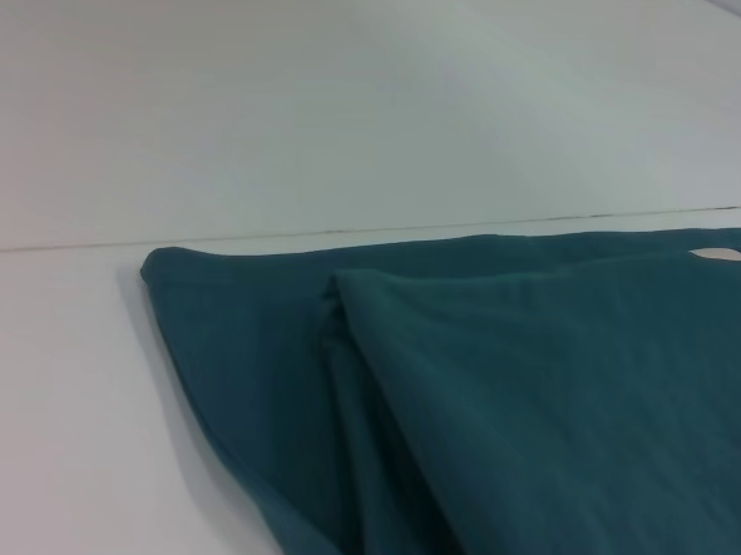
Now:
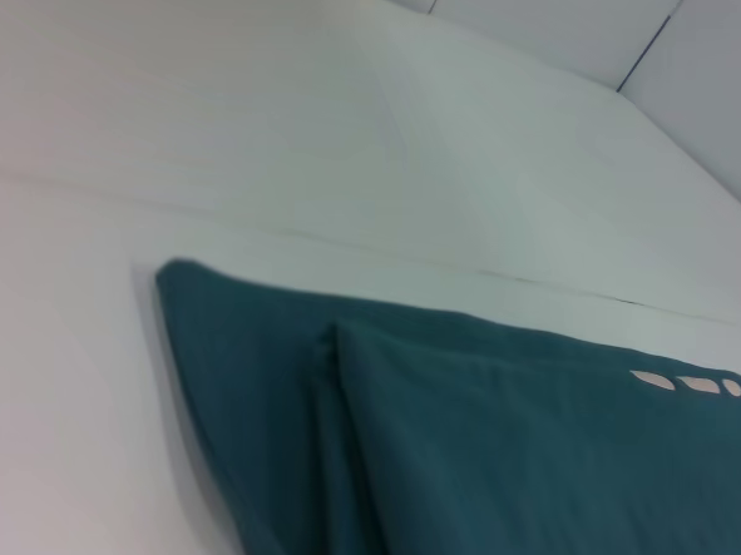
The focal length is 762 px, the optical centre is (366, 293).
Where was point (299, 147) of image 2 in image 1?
[318, 139]
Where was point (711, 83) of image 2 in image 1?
out of view
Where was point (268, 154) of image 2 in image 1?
[286, 157]
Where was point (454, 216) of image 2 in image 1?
[507, 167]
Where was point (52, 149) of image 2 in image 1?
[48, 218]
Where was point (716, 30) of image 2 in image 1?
out of view
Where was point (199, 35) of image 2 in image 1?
[191, 49]
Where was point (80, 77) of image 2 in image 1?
[69, 130]
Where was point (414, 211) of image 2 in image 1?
[460, 174]
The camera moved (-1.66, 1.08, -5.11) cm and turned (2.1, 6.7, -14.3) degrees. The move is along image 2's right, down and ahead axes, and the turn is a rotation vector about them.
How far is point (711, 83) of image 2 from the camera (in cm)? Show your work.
Same point in image 1: out of view, so can't triangulate
Depth by eye ≈ 109.8 cm
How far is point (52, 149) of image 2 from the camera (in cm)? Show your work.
Same point in image 1: (48, 218)
Lens distortion: small
Corrected for the turn = (48, 218) rotated by (-2.1, -6.7, 14.3) degrees = (-33, 151)
Disparity in x = -33 - 52 = -85 px
Pixels from centre = -33 - 366 = -399 px
Depth = (focal length · move right - pixels from centre · move ahead) / disparity = (762 · (-1.66) - (-399) · (-5.11)) / (-85) = (-1264.92 - 2038.89) / (-85) = -3303.81 / (-85) = 38.9 cm
